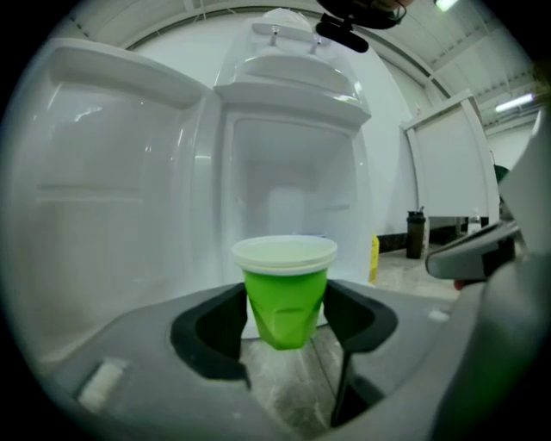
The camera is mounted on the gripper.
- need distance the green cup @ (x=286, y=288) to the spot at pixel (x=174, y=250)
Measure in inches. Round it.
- about 5 inches
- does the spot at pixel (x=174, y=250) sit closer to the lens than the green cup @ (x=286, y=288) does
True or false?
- false
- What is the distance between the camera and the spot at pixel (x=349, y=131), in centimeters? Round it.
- about 21 centimeters
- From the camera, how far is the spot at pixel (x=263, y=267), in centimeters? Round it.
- about 7 centimeters
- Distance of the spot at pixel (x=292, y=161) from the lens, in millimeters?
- about 331 millimeters
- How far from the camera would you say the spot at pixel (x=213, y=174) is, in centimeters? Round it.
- about 16 centimeters
